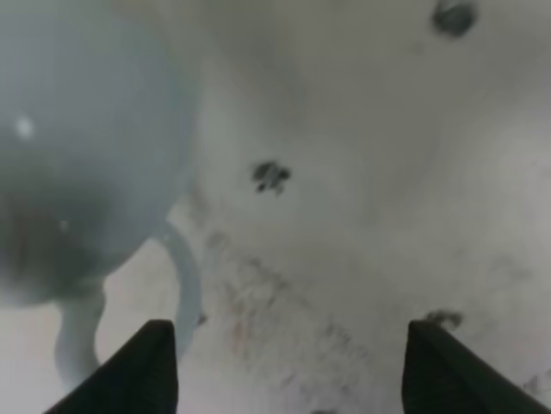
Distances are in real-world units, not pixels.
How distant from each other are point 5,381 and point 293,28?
248mm

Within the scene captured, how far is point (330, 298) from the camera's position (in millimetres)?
176

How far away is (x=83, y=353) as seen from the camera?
9.47 inches

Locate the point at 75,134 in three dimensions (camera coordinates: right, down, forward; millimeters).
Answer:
(-65, -23, 171)

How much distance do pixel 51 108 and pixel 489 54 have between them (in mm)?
130

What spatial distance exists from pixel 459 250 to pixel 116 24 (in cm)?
11.6

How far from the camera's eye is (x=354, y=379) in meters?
0.191

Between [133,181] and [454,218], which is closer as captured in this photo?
[454,218]

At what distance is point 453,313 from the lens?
163 mm

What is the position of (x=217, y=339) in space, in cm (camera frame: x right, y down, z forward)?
(-2.3, 5.3, 20.6)

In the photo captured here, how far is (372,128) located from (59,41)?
0.096m

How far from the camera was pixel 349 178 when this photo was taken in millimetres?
151

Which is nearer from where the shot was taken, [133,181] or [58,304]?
[133,181]

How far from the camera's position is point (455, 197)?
0.469ft

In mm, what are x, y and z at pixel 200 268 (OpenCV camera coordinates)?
(-27, 23, 190)

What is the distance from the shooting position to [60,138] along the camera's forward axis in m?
0.173

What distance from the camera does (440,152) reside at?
13.8 centimetres

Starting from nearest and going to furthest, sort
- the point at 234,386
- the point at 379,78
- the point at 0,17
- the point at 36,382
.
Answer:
the point at 379,78
the point at 0,17
the point at 234,386
the point at 36,382

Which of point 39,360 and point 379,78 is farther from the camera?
point 39,360

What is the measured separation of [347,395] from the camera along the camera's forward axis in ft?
0.646

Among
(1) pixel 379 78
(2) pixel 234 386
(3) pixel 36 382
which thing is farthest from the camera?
(3) pixel 36 382

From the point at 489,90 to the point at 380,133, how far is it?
0.028 m
